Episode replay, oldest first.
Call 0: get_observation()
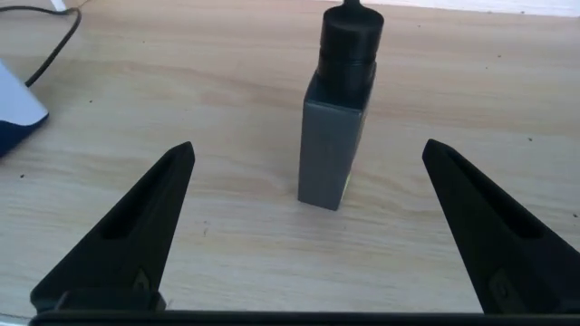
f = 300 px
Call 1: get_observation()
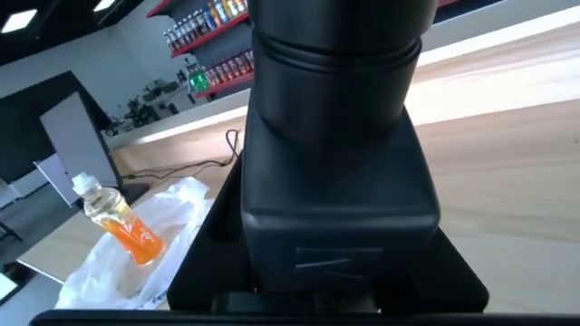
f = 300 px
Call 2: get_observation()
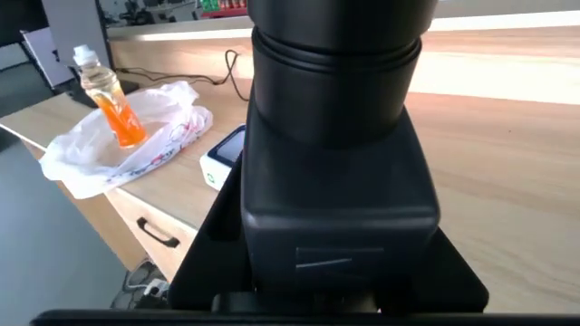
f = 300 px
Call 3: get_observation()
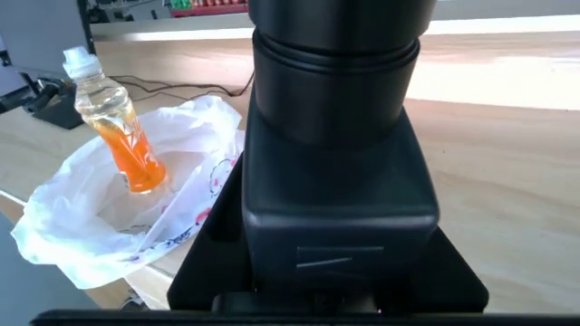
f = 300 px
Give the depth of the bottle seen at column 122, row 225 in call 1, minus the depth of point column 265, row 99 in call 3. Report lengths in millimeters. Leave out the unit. 479
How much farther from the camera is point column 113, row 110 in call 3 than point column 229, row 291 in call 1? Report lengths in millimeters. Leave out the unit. 315
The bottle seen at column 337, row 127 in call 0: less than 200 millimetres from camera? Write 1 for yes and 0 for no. 1
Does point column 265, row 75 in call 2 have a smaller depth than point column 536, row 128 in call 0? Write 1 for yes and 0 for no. 1
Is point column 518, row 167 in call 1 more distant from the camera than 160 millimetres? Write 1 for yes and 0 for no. 1
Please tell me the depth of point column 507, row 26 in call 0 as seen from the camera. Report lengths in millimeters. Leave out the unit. 408
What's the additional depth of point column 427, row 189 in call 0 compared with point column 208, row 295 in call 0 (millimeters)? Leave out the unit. 52
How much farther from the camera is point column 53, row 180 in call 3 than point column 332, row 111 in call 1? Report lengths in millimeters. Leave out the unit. 348
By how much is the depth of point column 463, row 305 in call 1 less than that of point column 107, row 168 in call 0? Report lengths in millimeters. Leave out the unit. 173
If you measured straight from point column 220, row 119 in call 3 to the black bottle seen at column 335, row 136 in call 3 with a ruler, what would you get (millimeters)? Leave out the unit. 402
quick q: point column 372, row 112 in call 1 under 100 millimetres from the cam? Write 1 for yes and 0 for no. 1
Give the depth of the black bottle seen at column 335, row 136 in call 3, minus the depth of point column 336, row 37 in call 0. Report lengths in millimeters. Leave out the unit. -70
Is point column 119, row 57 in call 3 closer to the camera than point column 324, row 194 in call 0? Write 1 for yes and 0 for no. 0
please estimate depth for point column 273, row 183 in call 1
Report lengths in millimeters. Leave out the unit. 63
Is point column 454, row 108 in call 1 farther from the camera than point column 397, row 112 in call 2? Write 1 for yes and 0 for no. 1
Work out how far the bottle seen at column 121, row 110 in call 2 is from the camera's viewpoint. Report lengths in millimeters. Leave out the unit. 607
